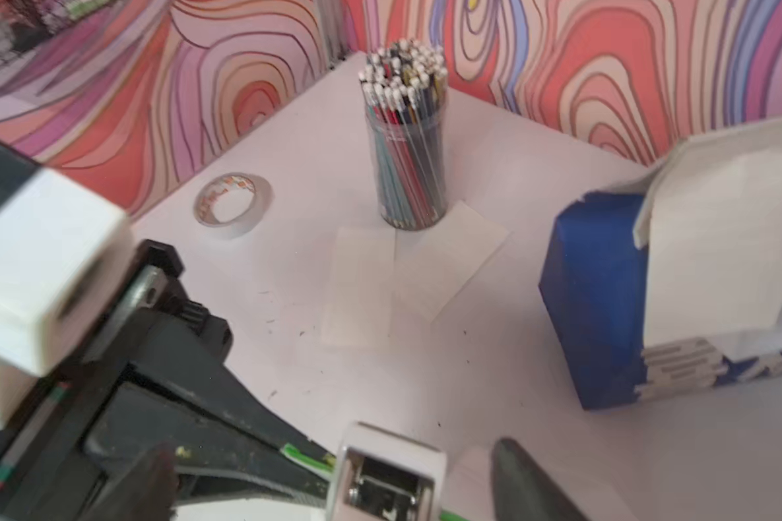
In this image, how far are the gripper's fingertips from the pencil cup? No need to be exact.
It's 37cm.

